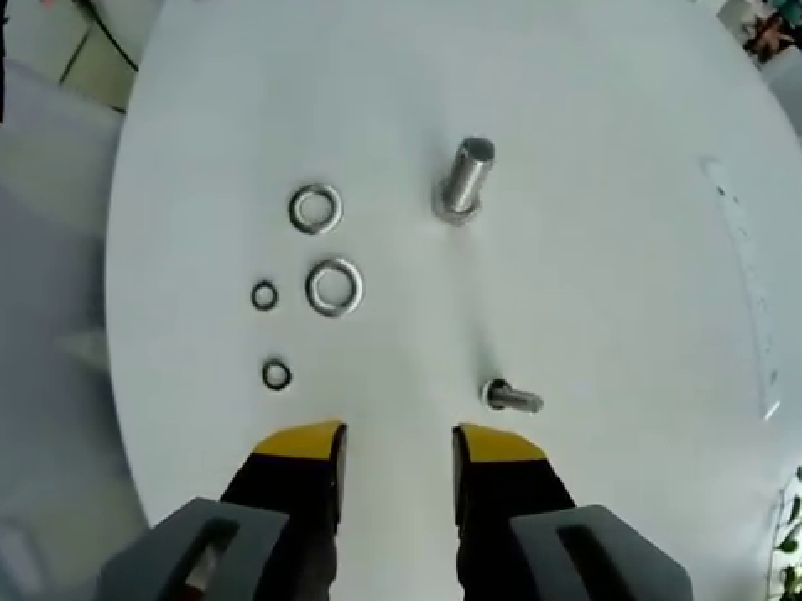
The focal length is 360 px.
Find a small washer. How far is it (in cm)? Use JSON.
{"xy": [316, 190], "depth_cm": 22.9}
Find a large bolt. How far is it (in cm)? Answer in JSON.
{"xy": [458, 205], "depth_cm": 21.1}
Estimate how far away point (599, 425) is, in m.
0.192
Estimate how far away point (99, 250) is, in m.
0.219
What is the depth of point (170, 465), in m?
0.180
